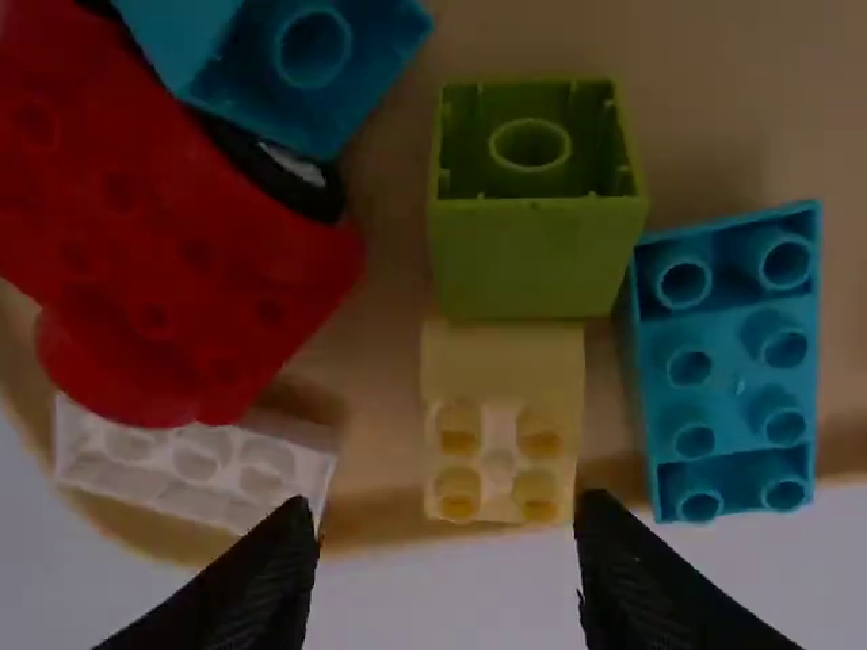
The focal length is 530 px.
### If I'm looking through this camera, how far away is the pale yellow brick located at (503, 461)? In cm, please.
11.0 cm.

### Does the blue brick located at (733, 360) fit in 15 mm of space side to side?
No.

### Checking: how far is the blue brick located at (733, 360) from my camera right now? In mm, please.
96 mm.

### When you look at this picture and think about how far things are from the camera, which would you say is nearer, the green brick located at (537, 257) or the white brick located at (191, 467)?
The green brick.

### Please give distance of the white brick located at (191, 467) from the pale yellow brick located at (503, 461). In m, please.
0.072 m.

